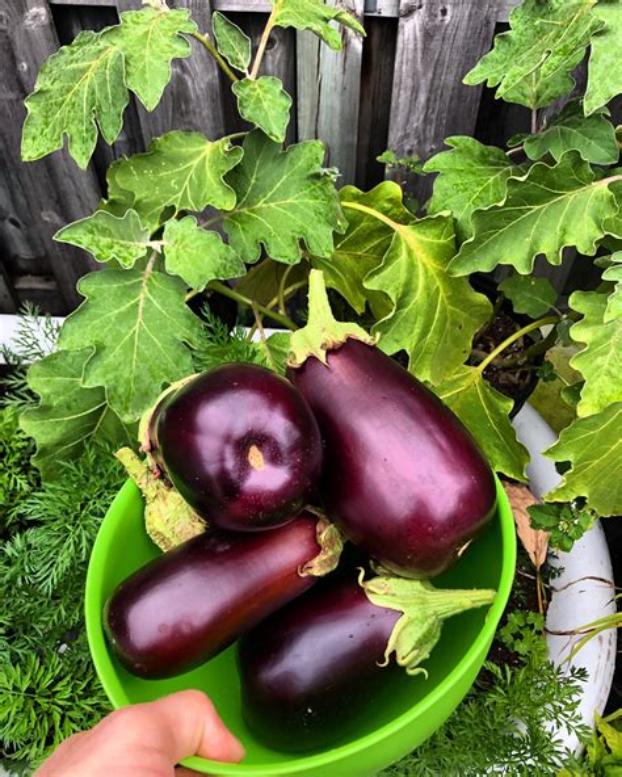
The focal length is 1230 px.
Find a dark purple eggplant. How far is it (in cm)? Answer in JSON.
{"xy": [387, 449], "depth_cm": 69.1}
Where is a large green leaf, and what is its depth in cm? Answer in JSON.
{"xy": [427, 299], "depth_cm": 90.7}
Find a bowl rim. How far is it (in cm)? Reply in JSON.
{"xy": [336, 751], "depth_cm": 65.8}
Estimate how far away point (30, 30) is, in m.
1.157
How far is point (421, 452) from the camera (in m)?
0.692
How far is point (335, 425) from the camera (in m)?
0.708
